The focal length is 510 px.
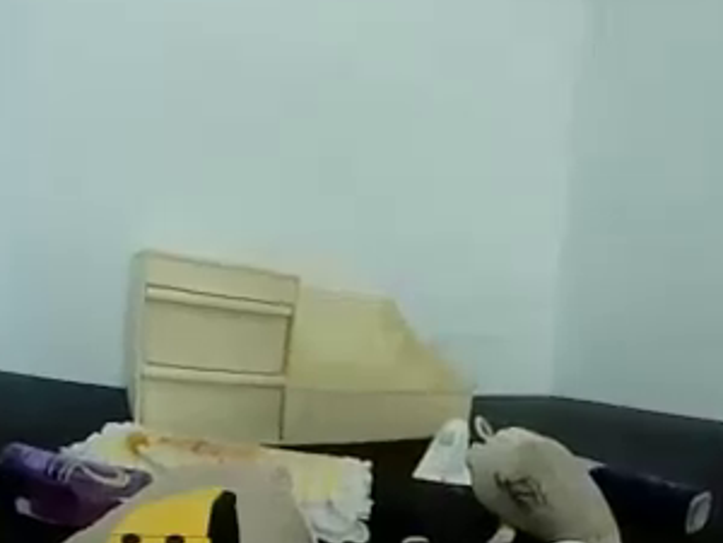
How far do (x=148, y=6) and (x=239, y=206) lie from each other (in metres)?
0.29

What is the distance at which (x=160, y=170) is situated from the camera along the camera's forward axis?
57.5 centimetres

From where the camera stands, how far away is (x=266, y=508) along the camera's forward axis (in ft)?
0.61

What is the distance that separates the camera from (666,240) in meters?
0.74

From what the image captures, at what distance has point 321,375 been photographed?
0.45 metres

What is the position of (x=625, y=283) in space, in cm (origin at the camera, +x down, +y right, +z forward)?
(2.1, 45.5, 80.2)

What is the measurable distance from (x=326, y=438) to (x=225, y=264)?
0.579 feet

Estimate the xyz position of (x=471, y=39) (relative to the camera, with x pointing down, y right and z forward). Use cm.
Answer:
(-39.9, 16.9, 80.2)

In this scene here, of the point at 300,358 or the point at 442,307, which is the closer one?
the point at 300,358

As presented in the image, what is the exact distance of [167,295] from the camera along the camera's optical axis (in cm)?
38.2

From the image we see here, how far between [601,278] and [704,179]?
0.26m

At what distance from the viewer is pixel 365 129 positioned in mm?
709

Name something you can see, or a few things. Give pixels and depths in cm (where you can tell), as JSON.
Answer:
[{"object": "purple bottle", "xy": [63, 476]}, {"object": "bench among beige cloth pouches", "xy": [536, 481], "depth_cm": 22.2}, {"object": "dark blue cosmetic bottle", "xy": [651, 498], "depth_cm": 26.4}]

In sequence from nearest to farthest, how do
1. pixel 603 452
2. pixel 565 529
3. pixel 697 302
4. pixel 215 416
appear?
pixel 565 529 < pixel 215 416 < pixel 603 452 < pixel 697 302

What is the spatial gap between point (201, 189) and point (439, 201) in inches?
14.29

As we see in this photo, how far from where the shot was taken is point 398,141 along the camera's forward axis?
73.8 cm

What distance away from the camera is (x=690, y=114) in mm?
715

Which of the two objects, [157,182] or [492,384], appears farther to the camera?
[492,384]
